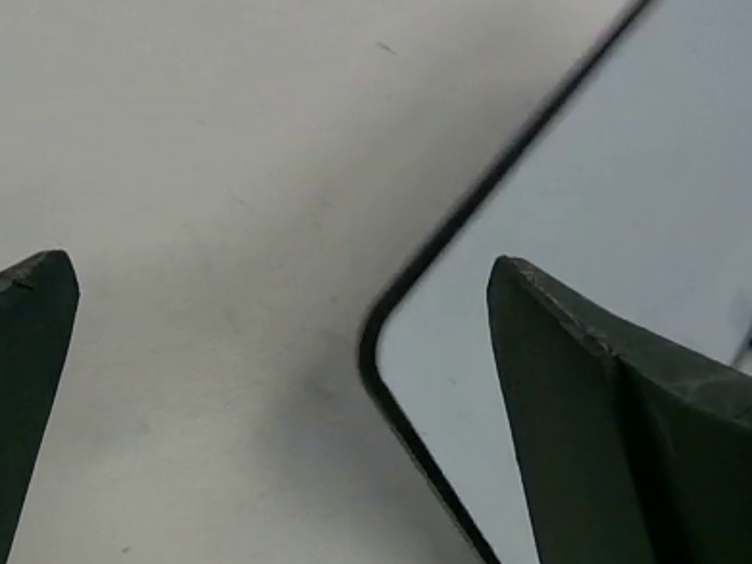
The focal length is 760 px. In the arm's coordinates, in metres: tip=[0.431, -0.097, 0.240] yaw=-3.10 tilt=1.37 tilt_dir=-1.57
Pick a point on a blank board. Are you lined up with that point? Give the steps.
Blank board: at (654, 189)
Going straight down, the gripper lands at: (201, 449)
Offset right in the image ~ 0.180 m
Offset up in the image ~ 0.095 m
Image right, in the arm's axes = (cos(yaw), sin(yaw)) = (cos(-3.10), sin(-3.10)) = (-0.999, -0.042)
Image up, in the arm's axes = (-sin(yaw), cos(yaw)) = (0.042, -0.999)
Move = offset right * image right + offset up * image up = 0.180 * (-0.999, -0.042) + 0.095 * (0.042, -0.999) = (-0.176, -0.102) m
New position = tip + move = (0.431, -0.097) + (-0.176, -0.102) = (0.255, -0.199) m
Distance to move = sqrt((-0.176)**2 + (-0.102)**2) = 0.203 m
Lined up (within 0.02 m)? 0.203 >= 0.02, so no
